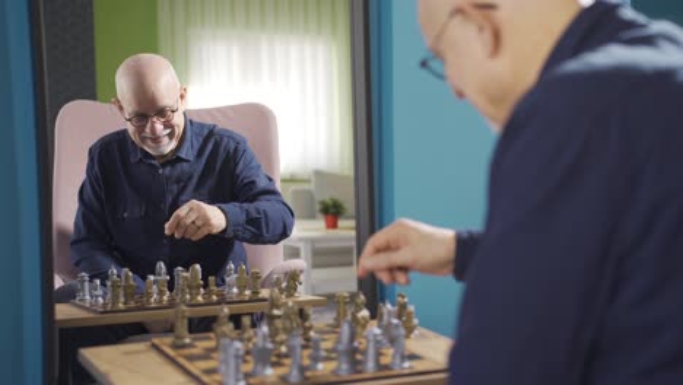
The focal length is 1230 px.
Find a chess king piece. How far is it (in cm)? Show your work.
Location: (346, 350)
Edges: (345, 375), (348, 320)
Span in the image = sqrt((348 - 345)^2 + (375 - 320)^2) = 55 px
Actual span: about 7.8 cm
Distance from the camera = focal length * actual span / span in the image = 1230 * 7.8 / 55 = 174.4 cm
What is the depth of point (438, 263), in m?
1.67
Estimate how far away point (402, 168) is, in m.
2.33
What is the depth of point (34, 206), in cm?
219.7
